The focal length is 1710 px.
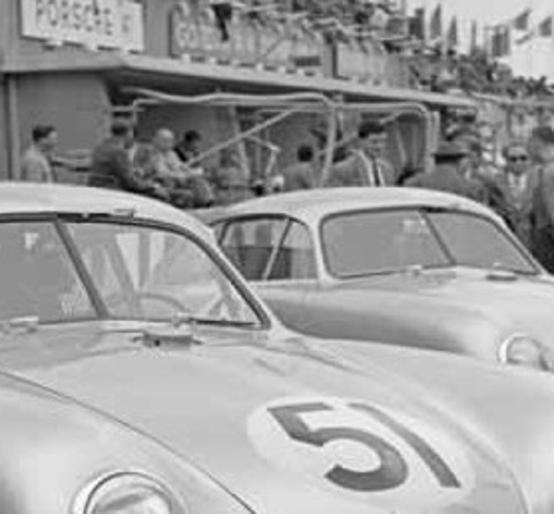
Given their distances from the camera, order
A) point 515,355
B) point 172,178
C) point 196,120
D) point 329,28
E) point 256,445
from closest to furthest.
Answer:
point 256,445
point 515,355
point 172,178
point 196,120
point 329,28

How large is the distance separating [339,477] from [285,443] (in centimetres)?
14

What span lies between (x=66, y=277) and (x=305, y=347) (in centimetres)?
67

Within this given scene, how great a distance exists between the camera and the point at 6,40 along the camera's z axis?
57.3 ft

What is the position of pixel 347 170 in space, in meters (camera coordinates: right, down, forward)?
(0.55, -0.67, 13.44)

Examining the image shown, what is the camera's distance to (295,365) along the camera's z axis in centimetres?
417

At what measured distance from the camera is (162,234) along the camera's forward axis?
496 centimetres

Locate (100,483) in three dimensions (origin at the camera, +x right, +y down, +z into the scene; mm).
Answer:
(-340, 437, 3278)

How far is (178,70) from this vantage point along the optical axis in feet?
61.7

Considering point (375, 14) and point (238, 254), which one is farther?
point (375, 14)

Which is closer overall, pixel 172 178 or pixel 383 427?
pixel 383 427

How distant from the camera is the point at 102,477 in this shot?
3.28 meters

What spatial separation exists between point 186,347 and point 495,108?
36.0m

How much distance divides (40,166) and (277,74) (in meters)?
9.21

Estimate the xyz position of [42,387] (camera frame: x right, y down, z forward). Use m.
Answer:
(-0.51, 0.28, 3.71)

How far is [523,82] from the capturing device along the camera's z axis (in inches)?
1994

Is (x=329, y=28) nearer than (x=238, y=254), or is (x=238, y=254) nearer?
(x=238, y=254)

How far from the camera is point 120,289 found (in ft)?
15.2

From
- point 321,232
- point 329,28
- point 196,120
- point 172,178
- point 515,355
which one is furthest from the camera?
point 329,28

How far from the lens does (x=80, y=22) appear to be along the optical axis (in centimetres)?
1889

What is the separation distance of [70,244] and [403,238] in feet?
11.4

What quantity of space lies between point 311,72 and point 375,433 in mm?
22417

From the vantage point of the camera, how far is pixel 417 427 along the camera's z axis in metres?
3.82
